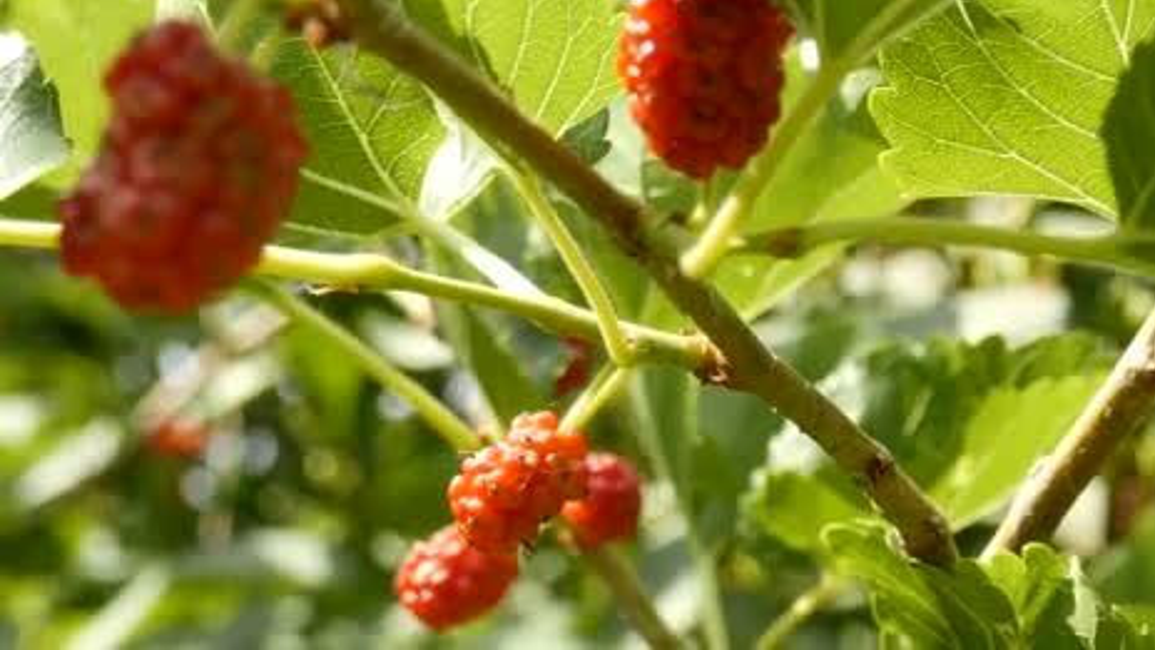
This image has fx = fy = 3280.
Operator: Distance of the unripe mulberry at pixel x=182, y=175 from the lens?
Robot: 24 cm
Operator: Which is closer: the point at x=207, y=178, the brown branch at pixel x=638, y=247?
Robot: The point at x=207, y=178
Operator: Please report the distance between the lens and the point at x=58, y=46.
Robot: 34 cm
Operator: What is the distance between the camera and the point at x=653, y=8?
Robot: 29 cm
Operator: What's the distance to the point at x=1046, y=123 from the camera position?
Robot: 33 cm
